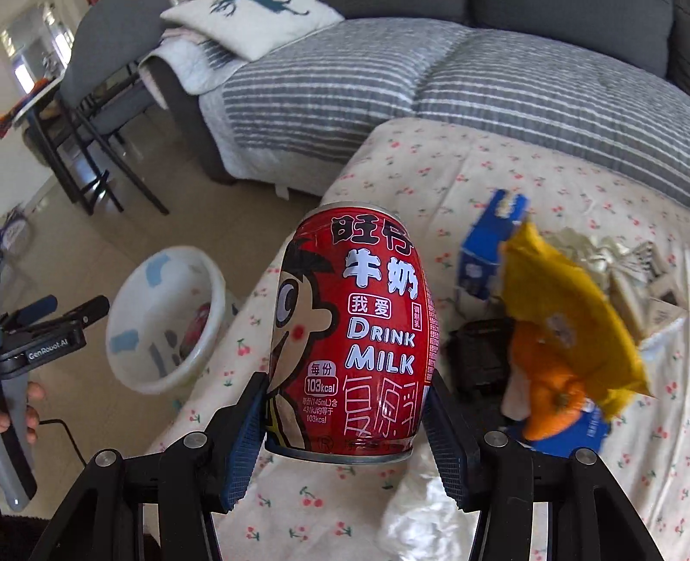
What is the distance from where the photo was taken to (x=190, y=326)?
0.457 meters

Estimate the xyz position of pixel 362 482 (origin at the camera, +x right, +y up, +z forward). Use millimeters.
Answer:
(11, -127, 178)

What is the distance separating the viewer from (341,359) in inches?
3.54

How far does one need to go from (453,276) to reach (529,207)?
12.3 cm

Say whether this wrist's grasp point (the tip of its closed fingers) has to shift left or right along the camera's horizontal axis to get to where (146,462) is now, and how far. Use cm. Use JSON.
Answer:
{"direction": "left", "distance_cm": 5.5}

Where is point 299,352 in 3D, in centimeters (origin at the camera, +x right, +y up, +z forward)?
(-1.4, -1.9, 9.4)

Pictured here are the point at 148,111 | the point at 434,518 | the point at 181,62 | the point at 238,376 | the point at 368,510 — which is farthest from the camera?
the point at 148,111

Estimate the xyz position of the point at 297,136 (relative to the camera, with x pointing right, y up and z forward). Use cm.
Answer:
(-9.4, 30.0, 56.1)

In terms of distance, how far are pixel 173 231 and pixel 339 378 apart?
984mm

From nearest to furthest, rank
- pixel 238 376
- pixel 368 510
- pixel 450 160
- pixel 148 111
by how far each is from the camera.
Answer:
pixel 368 510, pixel 238 376, pixel 450 160, pixel 148 111

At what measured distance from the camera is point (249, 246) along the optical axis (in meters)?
0.772

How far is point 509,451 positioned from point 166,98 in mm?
1019

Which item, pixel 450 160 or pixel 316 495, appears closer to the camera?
pixel 316 495

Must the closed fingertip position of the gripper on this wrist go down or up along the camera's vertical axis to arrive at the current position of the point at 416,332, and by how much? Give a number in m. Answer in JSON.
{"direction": "up", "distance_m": 0.023}

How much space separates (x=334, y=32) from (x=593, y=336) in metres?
0.848

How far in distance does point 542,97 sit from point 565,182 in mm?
151

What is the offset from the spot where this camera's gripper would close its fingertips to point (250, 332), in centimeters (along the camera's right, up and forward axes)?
(-8.5, -0.1, 13.6)

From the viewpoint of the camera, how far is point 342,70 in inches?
17.35

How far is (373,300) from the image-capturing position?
0.316ft

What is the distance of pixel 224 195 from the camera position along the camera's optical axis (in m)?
0.921

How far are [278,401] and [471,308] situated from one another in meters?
0.160

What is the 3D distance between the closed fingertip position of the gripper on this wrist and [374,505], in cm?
11.2

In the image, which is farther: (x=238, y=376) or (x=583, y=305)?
(x=238, y=376)

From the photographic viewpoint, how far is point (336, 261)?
10.1cm

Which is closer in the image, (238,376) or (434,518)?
(434,518)

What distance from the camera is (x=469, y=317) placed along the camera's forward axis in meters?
0.221

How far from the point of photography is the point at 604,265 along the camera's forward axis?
180 millimetres
